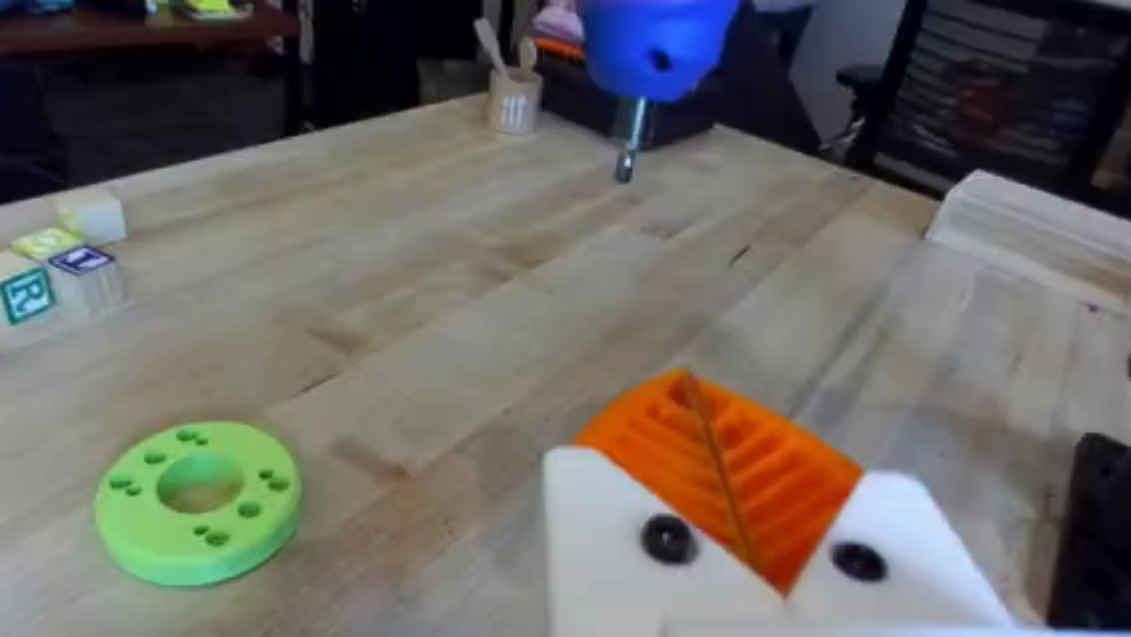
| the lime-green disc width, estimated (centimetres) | 8.8 |
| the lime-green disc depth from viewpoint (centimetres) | 36.2 |
